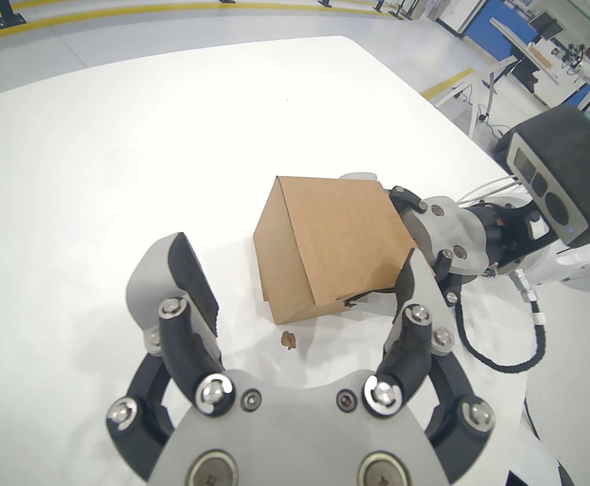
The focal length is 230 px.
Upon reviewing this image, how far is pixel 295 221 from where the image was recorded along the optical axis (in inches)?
4.73

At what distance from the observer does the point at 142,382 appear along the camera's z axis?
7.5 cm

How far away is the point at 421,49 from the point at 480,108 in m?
1.309

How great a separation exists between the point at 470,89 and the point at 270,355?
11.696 ft

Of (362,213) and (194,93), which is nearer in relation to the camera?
(362,213)

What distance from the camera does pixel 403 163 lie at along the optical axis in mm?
337

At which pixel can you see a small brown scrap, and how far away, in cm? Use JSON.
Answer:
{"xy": [289, 340], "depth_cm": 17.6}

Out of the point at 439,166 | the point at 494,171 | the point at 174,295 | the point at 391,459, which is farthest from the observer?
the point at 494,171

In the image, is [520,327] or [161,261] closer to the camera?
[161,261]

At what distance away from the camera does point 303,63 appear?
37.5 centimetres

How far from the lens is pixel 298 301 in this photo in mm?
124

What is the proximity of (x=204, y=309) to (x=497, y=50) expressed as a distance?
5732 mm

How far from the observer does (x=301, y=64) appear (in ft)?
1.215

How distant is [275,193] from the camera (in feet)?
0.457

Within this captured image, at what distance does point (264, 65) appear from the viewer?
333mm

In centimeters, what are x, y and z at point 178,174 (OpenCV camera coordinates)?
(-10.7, -6.3, 20.7)

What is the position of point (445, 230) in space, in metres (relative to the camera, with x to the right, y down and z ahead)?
(0.120, -0.010, 0.177)

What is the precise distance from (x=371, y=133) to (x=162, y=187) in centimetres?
30.1
